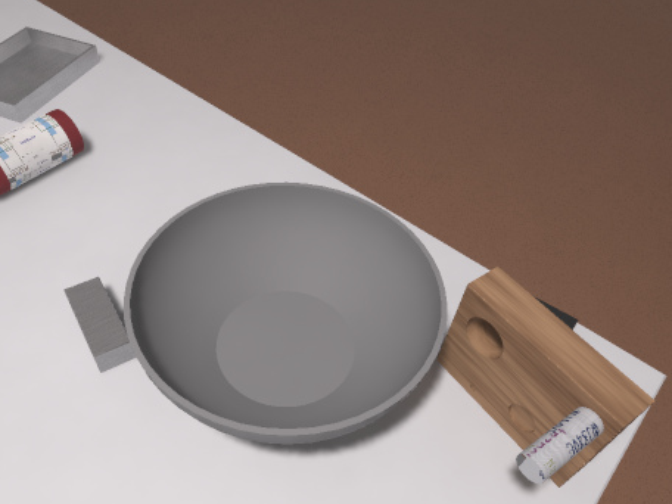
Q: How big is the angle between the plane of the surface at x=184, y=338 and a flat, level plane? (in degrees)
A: Approximately 42 degrees.
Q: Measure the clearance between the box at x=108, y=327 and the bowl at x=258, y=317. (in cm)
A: Approximately 3 centimetres.
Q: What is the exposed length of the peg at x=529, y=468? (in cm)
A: Approximately 6 centimetres.
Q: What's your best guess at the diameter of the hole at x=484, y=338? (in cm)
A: Approximately 3 centimetres.
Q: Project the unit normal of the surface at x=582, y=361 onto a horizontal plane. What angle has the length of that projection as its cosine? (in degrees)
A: Approximately 90 degrees.
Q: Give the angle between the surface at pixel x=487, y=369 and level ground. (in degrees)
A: Approximately 90 degrees.
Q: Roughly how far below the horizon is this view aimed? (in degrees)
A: Approximately 46 degrees.
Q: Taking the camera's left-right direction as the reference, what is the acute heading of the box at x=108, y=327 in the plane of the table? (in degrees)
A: Approximately 56 degrees.
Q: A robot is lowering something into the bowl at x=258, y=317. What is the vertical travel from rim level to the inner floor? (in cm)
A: Approximately 8 centimetres.
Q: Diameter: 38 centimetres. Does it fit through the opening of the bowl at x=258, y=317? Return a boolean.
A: False
